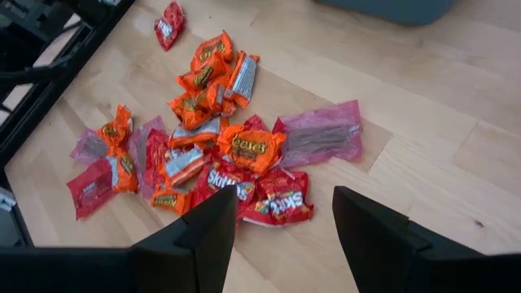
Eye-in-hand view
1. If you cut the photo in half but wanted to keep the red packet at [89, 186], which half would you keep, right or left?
Left.
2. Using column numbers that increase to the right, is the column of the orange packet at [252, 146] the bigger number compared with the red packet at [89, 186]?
Yes.
